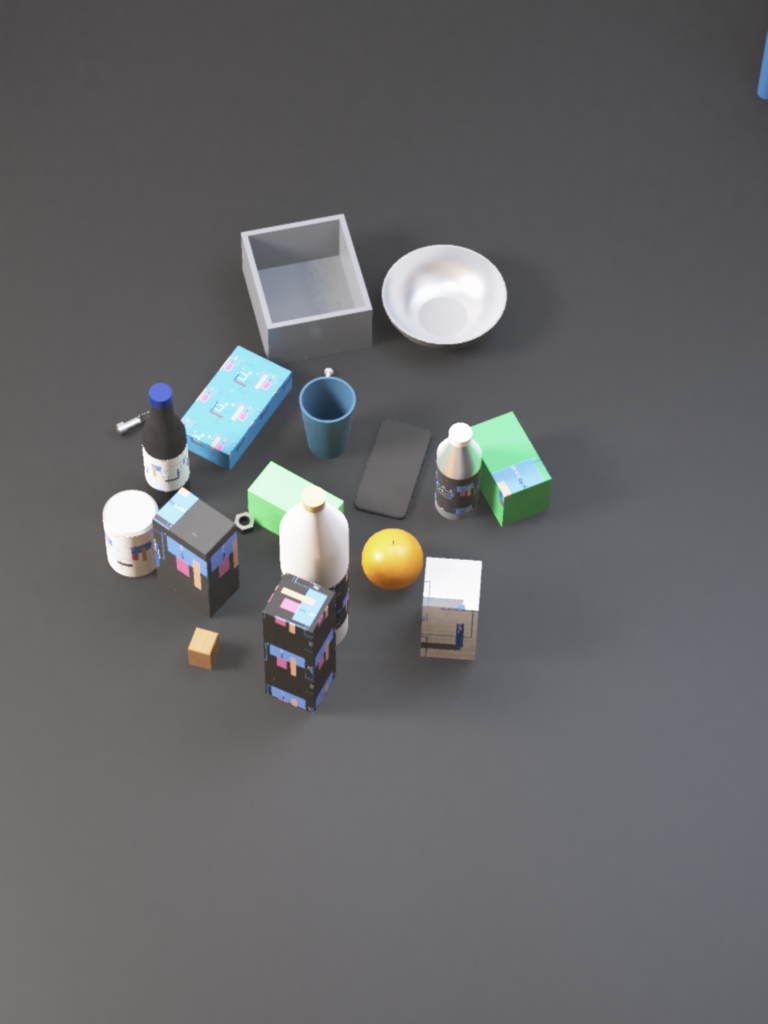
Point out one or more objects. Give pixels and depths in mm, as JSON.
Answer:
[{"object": "box", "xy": [450, 608], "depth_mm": 3924}, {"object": "can", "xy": [130, 532], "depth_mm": 4005}]

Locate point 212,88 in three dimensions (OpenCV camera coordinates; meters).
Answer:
(-0.260, -0.642, 4.576)

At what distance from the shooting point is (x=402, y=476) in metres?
4.182

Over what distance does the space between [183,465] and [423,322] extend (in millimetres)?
456

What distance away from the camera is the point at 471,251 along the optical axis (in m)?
4.336

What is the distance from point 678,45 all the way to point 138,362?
100.6 centimetres

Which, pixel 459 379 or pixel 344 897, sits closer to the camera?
pixel 344 897

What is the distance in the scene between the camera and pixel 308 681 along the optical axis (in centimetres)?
391.7

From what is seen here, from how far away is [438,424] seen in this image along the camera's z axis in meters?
4.241

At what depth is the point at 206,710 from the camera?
13.072 ft

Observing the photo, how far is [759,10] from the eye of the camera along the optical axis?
4.676m

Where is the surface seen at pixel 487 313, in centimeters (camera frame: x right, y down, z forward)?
(14.8, -28.5, 432.6)

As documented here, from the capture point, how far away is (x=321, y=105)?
4.560 metres

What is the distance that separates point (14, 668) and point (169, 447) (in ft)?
1.180

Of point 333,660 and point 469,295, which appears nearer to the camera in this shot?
point 333,660

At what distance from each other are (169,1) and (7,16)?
0.822 feet

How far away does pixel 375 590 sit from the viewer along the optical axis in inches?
161.00

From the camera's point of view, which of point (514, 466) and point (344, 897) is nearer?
point (344, 897)
